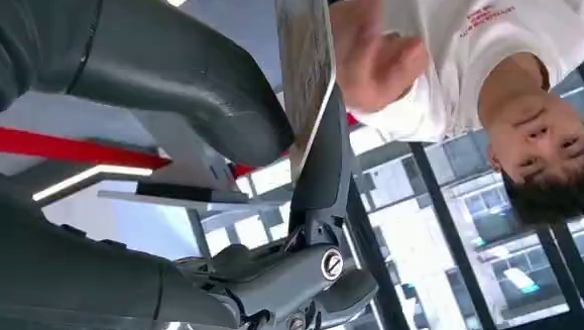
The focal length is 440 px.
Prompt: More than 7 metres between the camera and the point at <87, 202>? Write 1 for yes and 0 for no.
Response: 0

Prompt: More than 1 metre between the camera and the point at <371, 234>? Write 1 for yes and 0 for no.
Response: 1

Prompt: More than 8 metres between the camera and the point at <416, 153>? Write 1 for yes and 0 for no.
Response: 0

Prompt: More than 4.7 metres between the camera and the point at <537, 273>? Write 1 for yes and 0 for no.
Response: 0

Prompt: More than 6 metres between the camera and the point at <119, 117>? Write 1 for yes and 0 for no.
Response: 0

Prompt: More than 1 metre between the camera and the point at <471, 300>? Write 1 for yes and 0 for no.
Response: 1

